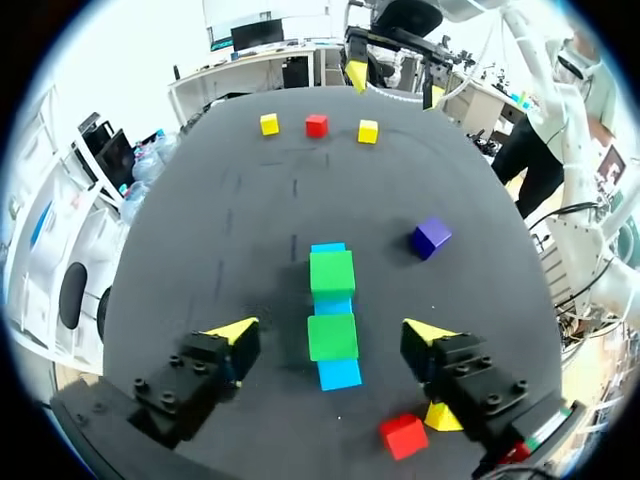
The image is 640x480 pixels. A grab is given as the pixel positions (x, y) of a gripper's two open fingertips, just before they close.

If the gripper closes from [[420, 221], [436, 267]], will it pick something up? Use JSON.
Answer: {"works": true}

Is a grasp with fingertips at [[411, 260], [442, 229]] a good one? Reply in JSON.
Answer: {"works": true}

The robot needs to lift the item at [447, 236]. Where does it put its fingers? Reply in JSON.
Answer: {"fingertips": [[414, 220], [440, 268]]}

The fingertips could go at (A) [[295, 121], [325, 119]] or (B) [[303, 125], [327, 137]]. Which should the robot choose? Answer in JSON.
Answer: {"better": "B", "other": "misses"}

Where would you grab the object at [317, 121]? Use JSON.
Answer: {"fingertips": [[300, 131], [333, 129]]}

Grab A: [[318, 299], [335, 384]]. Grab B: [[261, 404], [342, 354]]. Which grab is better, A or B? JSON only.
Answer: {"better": "A", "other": "finger_hits_object"}

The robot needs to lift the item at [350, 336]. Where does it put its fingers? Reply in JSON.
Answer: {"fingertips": [[297, 340], [365, 338]]}

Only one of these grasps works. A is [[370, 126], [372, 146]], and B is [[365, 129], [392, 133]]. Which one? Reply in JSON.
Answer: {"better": "A", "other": "slips"}

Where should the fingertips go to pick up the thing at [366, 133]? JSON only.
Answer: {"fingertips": [[352, 134], [381, 137]]}

